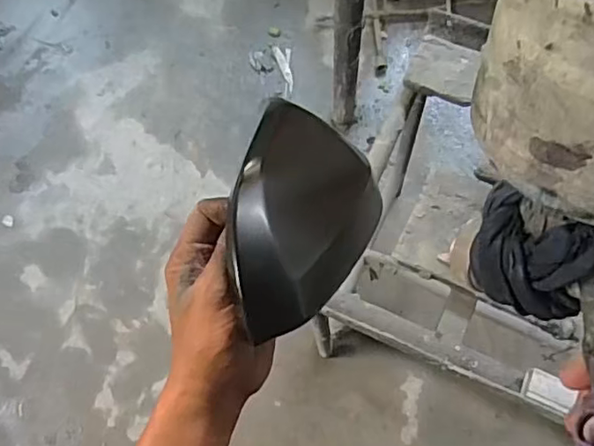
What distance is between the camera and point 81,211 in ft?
5.203

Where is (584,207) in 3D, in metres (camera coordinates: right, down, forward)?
(0.085, -0.005, 0.176)

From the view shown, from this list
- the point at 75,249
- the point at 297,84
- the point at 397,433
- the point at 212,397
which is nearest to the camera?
the point at 212,397

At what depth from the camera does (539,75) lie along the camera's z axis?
0.524 feet

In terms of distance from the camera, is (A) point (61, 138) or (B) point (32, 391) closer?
(B) point (32, 391)

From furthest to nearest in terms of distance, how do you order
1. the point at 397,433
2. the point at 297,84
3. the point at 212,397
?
the point at 297,84 → the point at 397,433 → the point at 212,397

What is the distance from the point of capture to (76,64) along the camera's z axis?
67.59 inches

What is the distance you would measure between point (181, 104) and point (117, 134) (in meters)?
0.195

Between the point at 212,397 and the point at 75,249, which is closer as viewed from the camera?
the point at 212,397

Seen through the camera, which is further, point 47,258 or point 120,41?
point 120,41

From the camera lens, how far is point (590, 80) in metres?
0.149

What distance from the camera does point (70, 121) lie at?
65.56 inches

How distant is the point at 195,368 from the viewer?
1.213 ft

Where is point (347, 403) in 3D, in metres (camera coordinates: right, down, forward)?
(0.119, 0.424, 1.404)

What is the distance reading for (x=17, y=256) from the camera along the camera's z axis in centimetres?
156.2

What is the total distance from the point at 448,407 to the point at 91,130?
1173 mm

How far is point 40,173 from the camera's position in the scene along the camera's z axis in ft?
5.354

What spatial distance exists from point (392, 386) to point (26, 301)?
94.1cm

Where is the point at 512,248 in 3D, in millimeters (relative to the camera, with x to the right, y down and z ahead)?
(87, 10, 241)

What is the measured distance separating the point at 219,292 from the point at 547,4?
0.262 meters

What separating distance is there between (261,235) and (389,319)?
0.474 m

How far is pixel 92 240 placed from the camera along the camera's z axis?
1558 millimetres

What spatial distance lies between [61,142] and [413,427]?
1.184 m
